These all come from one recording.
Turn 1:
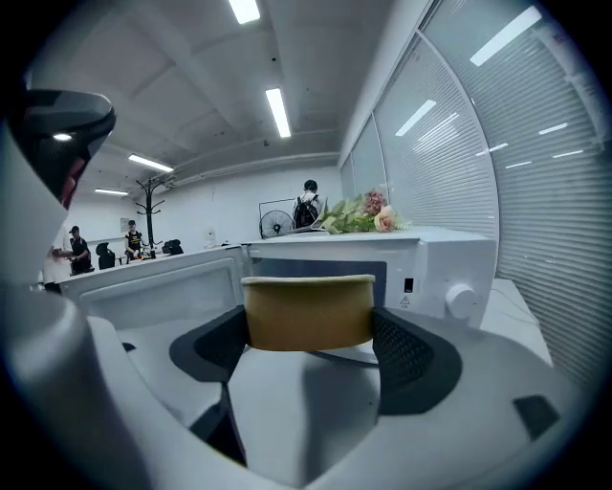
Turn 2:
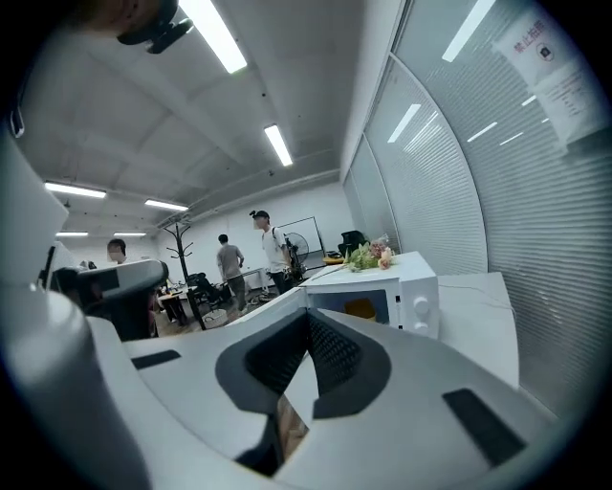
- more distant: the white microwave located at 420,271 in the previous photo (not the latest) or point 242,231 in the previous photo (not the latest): Point 242,231 in the previous photo (not the latest)
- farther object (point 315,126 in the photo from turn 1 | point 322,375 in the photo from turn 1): Point 315,126 in the photo from turn 1
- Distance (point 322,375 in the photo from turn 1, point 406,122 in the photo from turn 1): 6.0 feet
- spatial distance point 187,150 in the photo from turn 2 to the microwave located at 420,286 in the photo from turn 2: 15.9 feet
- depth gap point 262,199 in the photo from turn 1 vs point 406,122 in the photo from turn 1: 11.3 feet
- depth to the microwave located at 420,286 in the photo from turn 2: 1.1 feet
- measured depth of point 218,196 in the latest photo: 15.8 feet
